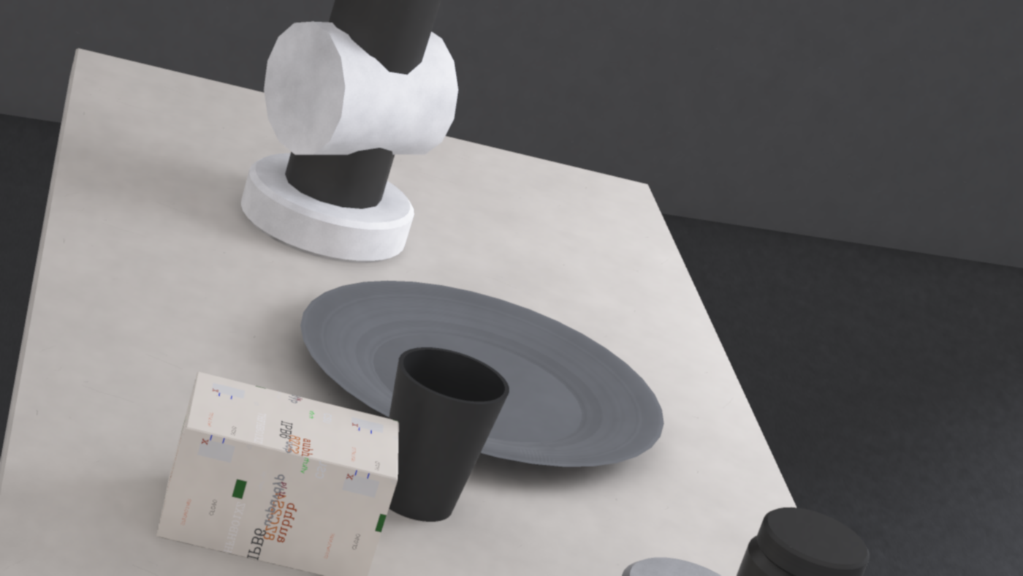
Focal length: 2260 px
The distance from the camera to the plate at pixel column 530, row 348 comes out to 1.7 m.
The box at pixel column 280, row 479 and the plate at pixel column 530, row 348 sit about 0.4 m from each other.
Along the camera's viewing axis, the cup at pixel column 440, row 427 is 1.4 m out.
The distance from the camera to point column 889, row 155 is 4.7 m.
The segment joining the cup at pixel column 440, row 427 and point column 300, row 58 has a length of 0.4 m.
